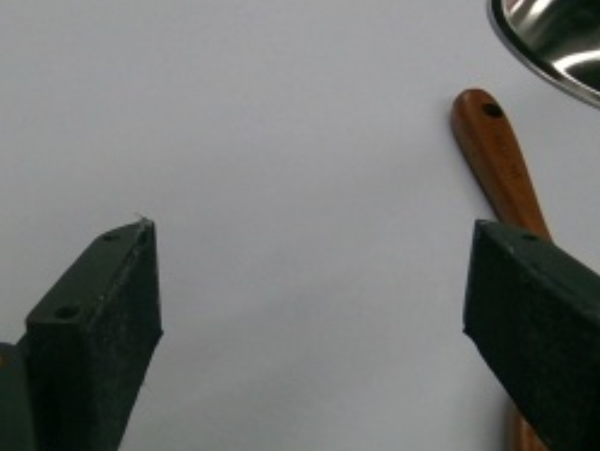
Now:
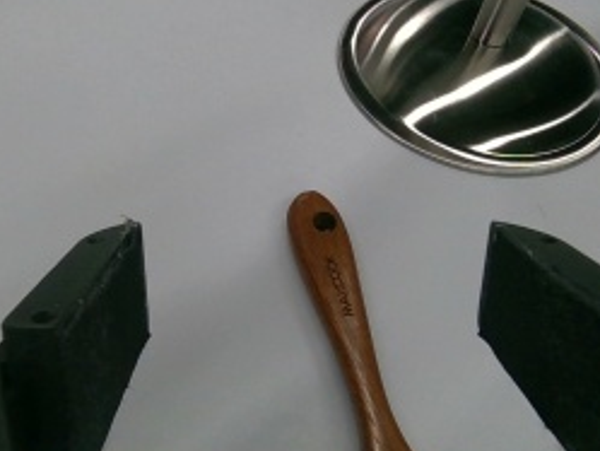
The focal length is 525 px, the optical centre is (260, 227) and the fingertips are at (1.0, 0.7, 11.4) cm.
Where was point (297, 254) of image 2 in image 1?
[463, 133]
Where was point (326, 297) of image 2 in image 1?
[496, 164]
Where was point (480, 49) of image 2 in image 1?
out of view
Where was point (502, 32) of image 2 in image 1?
out of view
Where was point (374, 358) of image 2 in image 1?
[540, 215]
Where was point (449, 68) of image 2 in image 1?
[598, 27]
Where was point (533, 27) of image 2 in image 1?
out of view
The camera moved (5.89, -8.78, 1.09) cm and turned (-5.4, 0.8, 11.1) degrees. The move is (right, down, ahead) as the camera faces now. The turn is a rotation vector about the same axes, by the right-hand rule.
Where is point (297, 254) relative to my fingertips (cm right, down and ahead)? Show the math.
In image 1: (463, 133)
Lens distortion: small
With the camera's turn undone = (463, 133) rotated by (5.4, -0.8, -11.1) degrees = (433, 44)
Disparity in y = 44 - 254 = -210 px
Pixels from centre = 44 - 227 = -183 px
Depth = (focal length * move down - pixels from centre * move ahead) / disparity = (525 * (-8.78) - (-183) * 1.09) / (-210) = (-4609.5 - (-199.47)) / (-210) = -4410.03 / (-210) = 21.0 cm
Right of the camera = (x - centre x) * depth / focal length = (297 - 260) * 21.0 / 525 = 1.5 cm
Down from the camera = (y - centre y) * depth / focal length = (254 - 227) * 21.0 / 525 = 1.1 cm
From the fingertips = (right, down, depth) - fingertips = (1.5, 1.1, 21.0) - (1.0, 0.7, 11.4) = (0.5, 0.4, 9.6) cm
Would the fingertips close on that exact spot? no
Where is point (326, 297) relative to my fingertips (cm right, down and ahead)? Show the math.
In image 1: (496, 164)
Lens distortion: small
With the camera's turn undone = (496, 164) rotated by (5.4, -0.8, -11.1) degrees = (470, 69)
Disparity in y = 69 - 297 = -228 px
Pixels from centre = 69 - 227 = -158 px
Depth = (focal length * move down - pixels from centre * move ahead) / disparity = (525 * (-8.78) - (-158) * 1.09) / (-228) = (-4609.5 - (-172.22)) / (-228) = -4437.28 / (-228) = 19.5 cm
Right of the camera = (x - centre x) * depth / focal length = (326 - 260) * 19.5 / 525 = 2.5 cm
Down from the camera = (y - centre y) * depth / focal length = (297 - 227) * 19.5 / 525 = 2.6 cm
From the fingertips = (right, down, depth) - fingertips = (2.5, 2.6, 19.5) - (1.0, 0.7, 11.4) = (1.5, 1.9, 8.1) cm
Would the fingertips close on that exact spot? no
